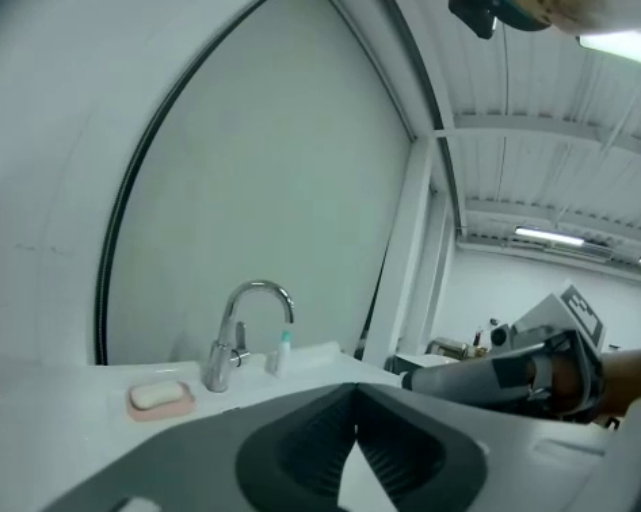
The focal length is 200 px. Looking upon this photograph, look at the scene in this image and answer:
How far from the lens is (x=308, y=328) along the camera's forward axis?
989 millimetres

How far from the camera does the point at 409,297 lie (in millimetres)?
2422

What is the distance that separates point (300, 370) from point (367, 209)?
3.466 ft

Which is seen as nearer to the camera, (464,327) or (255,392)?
(255,392)

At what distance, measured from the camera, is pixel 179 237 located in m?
0.537

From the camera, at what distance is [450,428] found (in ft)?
0.138

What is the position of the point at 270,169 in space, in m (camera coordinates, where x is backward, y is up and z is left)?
(-0.742, 0.315, 0.186)

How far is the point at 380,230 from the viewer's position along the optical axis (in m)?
1.496

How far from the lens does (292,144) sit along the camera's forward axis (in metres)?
0.796

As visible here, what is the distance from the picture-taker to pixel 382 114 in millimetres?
1334

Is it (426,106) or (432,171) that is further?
(432,171)

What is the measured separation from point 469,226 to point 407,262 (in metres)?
3.132

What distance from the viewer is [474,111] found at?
4.851 ft

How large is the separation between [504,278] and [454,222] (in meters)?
1.650

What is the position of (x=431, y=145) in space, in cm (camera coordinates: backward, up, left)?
(-174.1, 112.8, -103.8)

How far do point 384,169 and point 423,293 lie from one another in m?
1.680

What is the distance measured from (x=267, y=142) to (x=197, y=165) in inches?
10.70

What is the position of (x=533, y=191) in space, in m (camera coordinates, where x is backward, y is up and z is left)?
(-1.989, 1.081, -2.971)

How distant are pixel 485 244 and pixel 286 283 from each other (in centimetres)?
441.5

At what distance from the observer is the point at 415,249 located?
1618mm

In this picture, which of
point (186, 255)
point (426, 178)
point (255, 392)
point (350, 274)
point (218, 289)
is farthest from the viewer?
point (426, 178)

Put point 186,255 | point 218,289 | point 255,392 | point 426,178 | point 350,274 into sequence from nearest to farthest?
1. point 255,392
2. point 186,255
3. point 218,289
4. point 350,274
5. point 426,178

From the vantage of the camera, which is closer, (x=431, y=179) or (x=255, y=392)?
(x=255, y=392)
